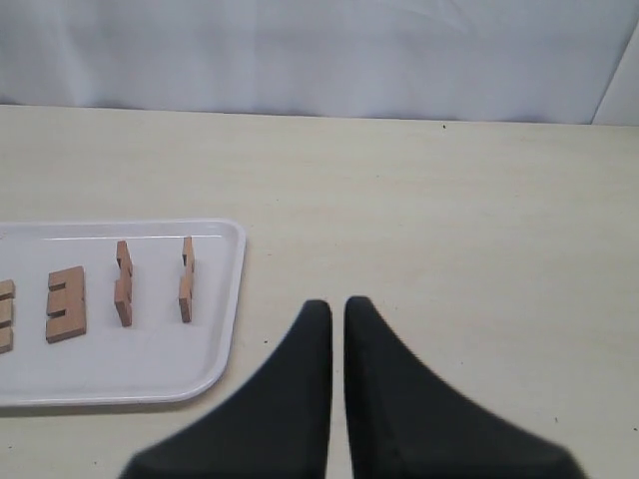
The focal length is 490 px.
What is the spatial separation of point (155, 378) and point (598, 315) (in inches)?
13.31

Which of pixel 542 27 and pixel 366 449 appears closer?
pixel 366 449

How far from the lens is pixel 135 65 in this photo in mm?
690

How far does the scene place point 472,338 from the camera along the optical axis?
36.8 centimetres

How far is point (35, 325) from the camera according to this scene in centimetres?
36.7

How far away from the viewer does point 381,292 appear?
1.331ft

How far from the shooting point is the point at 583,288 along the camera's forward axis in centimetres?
41.8

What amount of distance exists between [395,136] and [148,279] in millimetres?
392

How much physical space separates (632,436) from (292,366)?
1.047 ft

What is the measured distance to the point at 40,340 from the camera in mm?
356

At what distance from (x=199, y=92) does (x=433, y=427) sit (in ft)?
2.323

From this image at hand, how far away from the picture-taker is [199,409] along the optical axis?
0.318 meters

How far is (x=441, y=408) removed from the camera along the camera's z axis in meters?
0.068

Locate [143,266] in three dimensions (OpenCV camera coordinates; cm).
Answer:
(-15.1, 4.0, 42.6)

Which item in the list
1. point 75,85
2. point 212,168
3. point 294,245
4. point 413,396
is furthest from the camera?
point 75,85

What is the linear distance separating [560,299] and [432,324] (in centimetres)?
11.6

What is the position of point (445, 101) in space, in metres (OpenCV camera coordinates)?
(0.182, -0.170, 0.706)

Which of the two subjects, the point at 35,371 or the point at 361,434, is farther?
the point at 35,371

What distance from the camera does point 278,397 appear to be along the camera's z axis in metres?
0.073

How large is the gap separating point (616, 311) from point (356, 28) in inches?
17.70

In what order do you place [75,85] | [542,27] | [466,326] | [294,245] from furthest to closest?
[75,85] > [542,27] > [294,245] > [466,326]

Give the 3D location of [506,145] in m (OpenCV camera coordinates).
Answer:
(0.248, -0.099, 0.652)

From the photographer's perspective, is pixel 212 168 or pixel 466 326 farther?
pixel 212 168
